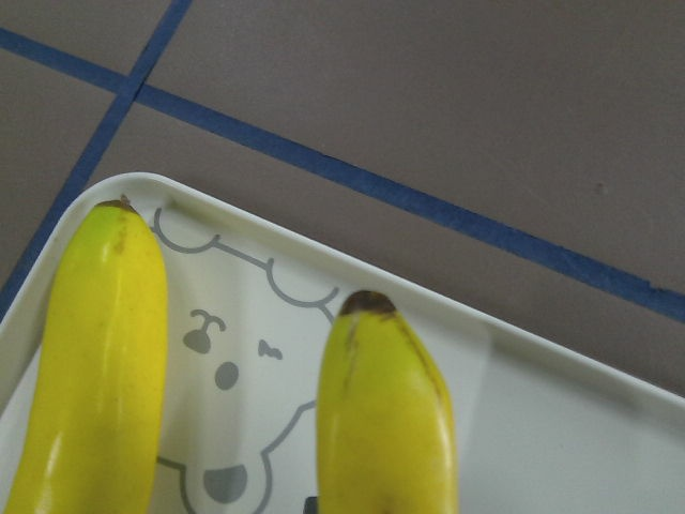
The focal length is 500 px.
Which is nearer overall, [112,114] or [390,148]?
[390,148]

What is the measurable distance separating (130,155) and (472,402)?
7.14 inches

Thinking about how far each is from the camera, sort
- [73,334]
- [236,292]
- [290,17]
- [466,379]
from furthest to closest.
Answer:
[290,17]
[236,292]
[466,379]
[73,334]

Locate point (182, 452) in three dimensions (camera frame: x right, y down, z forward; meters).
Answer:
(-0.059, 0.070, 0.182)

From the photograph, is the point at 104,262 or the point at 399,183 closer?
the point at 104,262

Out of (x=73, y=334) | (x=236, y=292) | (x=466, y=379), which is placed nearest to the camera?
(x=73, y=334)

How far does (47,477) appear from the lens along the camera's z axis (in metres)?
0.128

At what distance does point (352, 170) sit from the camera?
8.06 inches

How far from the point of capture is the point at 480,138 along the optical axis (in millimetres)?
197

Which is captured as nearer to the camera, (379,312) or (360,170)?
(379,312)

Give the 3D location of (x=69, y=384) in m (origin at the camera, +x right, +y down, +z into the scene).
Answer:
(-0.076, 0.035, 0.138)

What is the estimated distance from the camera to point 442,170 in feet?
0.647

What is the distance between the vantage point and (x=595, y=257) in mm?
179

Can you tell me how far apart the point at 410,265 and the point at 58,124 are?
185 millimetres

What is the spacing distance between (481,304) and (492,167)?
0.179ft

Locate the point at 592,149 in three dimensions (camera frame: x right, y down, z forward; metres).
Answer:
(0.094, -0.042, 0.187)

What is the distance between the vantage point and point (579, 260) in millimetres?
179

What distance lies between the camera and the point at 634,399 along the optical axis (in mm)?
164

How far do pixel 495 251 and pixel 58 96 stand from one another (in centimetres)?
22.0

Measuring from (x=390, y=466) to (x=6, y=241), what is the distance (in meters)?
0.210

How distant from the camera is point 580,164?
0.613 ft

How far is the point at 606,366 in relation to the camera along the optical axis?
0.168 meters
